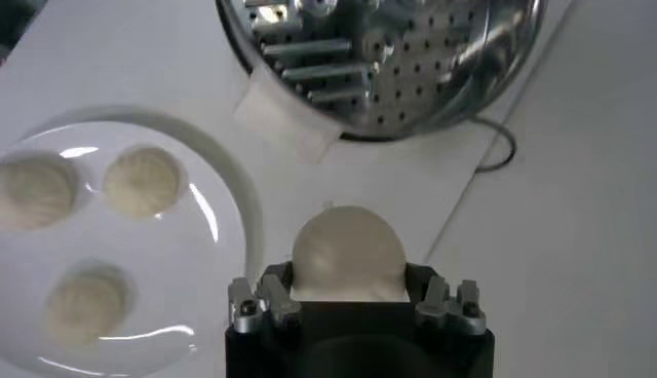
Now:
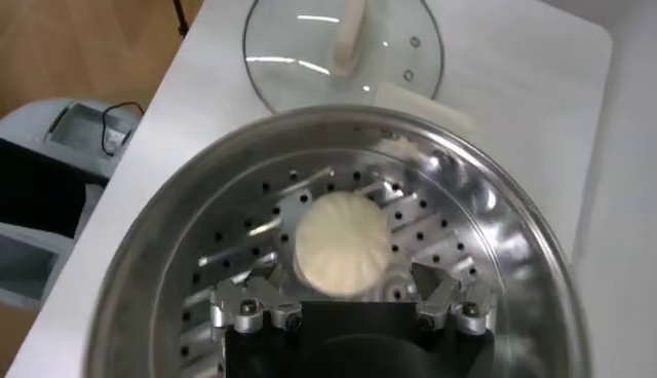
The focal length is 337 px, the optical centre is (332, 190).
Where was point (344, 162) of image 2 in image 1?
out of view
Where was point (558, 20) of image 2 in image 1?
out of view
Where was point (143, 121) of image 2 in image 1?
out of view
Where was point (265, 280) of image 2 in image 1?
on the gripper
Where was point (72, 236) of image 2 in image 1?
out of view
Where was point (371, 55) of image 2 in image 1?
out of view
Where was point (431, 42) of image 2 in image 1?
out of view
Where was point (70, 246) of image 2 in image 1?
out of view
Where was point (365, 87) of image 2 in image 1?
out of view
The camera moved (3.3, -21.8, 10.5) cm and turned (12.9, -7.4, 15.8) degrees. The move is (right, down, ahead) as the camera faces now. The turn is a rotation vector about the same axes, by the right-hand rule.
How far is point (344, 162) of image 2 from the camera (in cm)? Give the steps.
In image 1: out of view, so can't triangulate
Depth ≈ 28.7 cm
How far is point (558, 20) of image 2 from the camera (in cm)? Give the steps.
In image 1: out of view, so can't triangulate
Depth ≈ 53.4 cm
